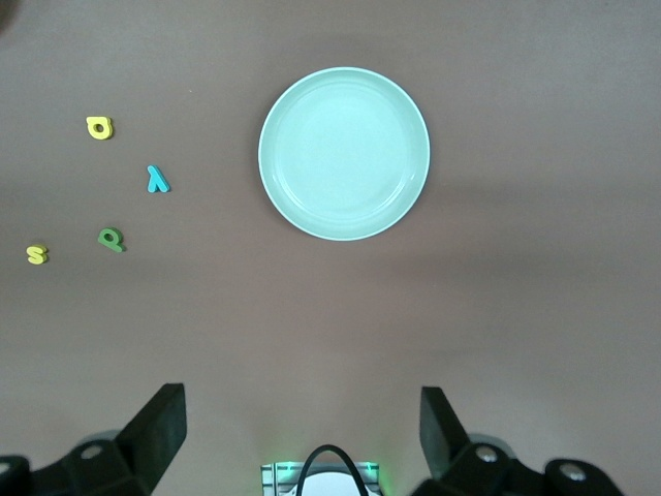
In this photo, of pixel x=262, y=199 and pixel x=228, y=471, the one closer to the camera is pixel x=262, y=199.
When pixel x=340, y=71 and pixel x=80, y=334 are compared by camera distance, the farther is pixel x=80, y=334.
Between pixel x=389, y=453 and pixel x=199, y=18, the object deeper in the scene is pixel x=389, y=453.
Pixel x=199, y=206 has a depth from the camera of 0.50 m.
